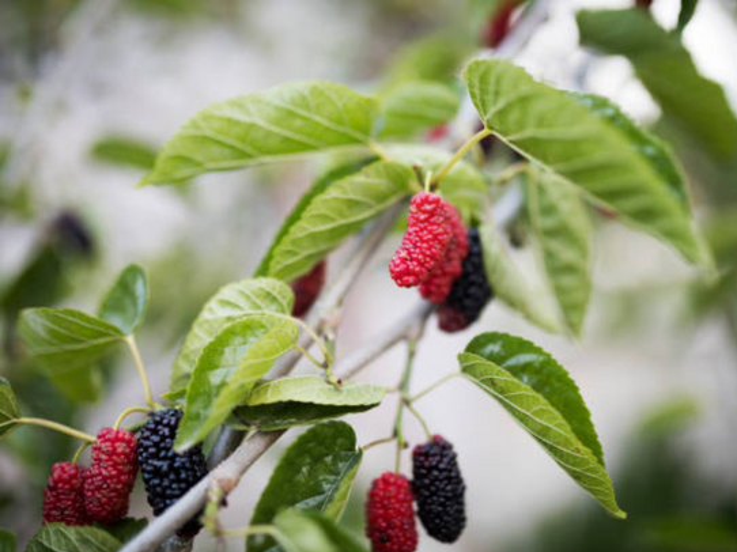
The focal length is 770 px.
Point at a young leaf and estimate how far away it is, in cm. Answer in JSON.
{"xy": [579, 150], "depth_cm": 13.6}
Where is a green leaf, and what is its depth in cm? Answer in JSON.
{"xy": [267, 128], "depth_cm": 17.7}
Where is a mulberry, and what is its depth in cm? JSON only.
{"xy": [169, 465], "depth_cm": 15.2}
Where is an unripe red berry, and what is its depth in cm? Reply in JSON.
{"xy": [449, 261], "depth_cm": 17.9}
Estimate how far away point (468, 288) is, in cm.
19.2
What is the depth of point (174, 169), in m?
0.18
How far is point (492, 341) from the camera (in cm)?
17.7
